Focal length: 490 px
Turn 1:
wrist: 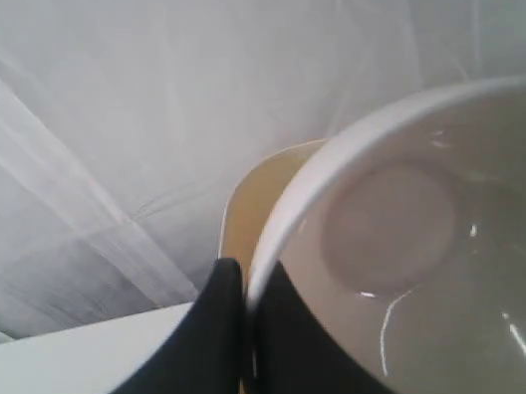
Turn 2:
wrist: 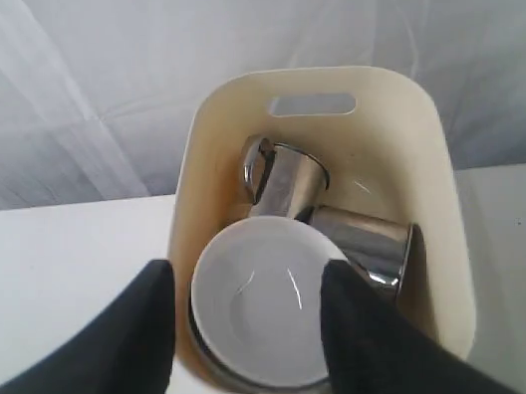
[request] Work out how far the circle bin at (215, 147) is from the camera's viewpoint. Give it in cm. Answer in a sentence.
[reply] The camera is separated from the circle bin at (215, 147) by 38.4 cm.
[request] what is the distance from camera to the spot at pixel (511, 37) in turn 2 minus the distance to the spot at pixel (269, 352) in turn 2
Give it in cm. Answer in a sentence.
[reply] Seen from the camera, the spot at pixel (511, 37) in turn 2 lies further off than the spot at pixel (269, 352) in turn 2 by about 13.7 cm.
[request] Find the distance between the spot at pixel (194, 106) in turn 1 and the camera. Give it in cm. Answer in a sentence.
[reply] The distance between the lens and the spot at pixel (194, 106) in turn 1 is 37.2 cm.
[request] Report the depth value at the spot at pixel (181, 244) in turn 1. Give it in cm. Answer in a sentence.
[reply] Looking through the camera, the spot at pixel (181, 244) in turn 1 is about 50.2 cm away.
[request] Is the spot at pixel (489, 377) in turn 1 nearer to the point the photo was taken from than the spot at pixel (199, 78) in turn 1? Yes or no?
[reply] Yes
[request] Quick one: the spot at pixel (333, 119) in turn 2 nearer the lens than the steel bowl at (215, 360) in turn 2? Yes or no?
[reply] No
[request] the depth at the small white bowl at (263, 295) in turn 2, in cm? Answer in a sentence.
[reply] The small white bowl at (263, 295) in turn 2 appears at a camera distance of 32.3 cm.
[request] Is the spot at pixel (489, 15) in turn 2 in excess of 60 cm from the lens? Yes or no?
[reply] No
